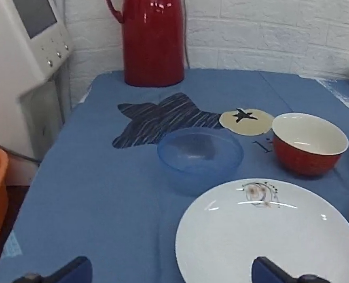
Query: From the camera, how far is the red thermos jug near (153, 21)?
Result: 0.584m
Query: I need to know: is the blue plastic bowl near (200, 158) over 0.2m from the camera?
Result: yes
Query: Between the blue plastic bowl near (200, 158) and the red thermos jug near (153, 21), what's the distance?
Result: 0.333m
Query: Along the optical axis, what's the offset from point (96, 122) to point (115, 2)?
Result: 0.113m
